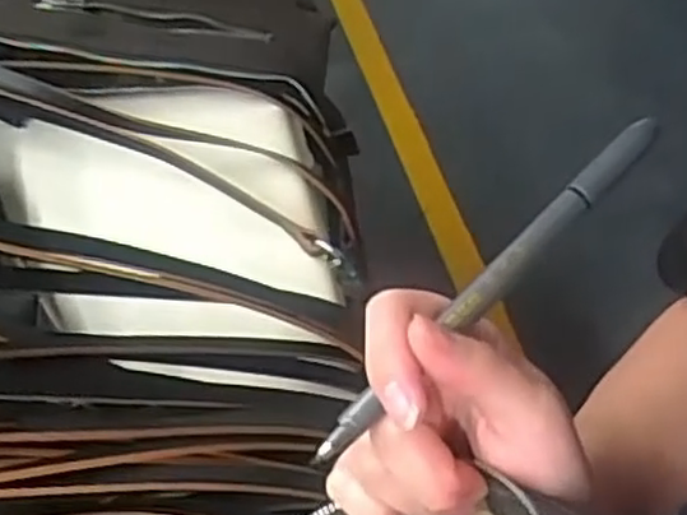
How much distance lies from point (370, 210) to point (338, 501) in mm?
1662

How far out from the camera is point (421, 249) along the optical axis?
1981 millimetres

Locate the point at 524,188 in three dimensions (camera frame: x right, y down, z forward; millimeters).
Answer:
(435, -167, 2099)

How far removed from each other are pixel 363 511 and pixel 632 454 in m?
0.129

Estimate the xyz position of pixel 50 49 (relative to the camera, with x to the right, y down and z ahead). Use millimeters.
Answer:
(-186, -132, 567)

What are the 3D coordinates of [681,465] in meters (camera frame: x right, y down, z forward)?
(0.141, 0.087, 0.364)

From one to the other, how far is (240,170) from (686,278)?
27.8 cm

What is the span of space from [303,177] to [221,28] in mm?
125

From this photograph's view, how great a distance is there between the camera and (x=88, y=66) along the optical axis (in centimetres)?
57.6

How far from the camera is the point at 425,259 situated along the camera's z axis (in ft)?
6.542

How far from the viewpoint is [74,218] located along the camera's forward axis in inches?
22.65

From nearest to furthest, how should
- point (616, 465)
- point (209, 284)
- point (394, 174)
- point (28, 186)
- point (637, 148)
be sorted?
point (637, 148), point (616, 465), point (209, 284), point (28, 186), point (394, 174)

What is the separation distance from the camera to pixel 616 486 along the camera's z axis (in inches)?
13.97

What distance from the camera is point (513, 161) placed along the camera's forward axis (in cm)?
206.1

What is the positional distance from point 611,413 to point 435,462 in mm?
120

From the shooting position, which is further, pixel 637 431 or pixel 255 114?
pixel 255 114

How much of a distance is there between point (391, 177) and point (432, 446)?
1.676 metres

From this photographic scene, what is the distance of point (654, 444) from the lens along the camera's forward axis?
1.169 feet

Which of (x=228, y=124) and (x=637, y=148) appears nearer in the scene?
(x=637, y=148)

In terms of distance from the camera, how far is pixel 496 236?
207.5 centimetres

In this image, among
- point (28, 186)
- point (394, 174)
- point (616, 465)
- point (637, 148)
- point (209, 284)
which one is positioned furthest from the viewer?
point (394, 174)

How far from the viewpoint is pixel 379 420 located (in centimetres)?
26.9

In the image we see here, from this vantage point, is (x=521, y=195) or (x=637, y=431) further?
(x=521, y=195)
